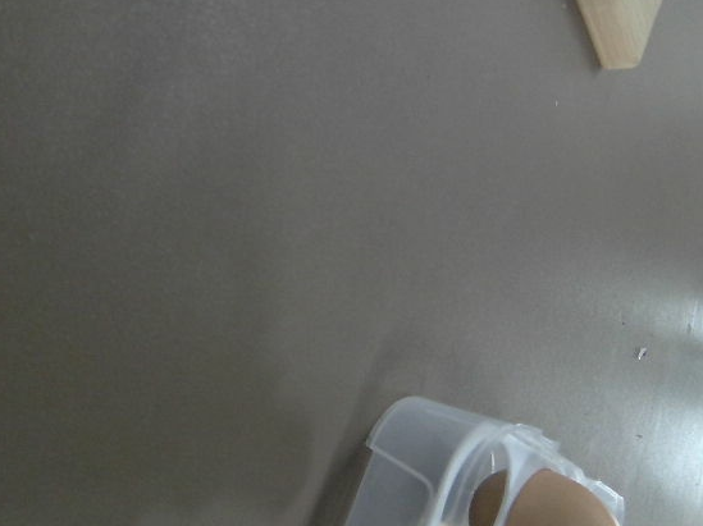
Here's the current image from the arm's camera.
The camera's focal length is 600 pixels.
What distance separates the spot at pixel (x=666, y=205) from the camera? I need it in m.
0.398 metres
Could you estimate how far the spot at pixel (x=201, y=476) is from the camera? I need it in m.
0.148 metres
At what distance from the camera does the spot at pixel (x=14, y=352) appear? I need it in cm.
11.2 centimetres
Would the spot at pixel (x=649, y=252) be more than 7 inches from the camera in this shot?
Yes
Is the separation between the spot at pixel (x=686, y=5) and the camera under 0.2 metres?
No
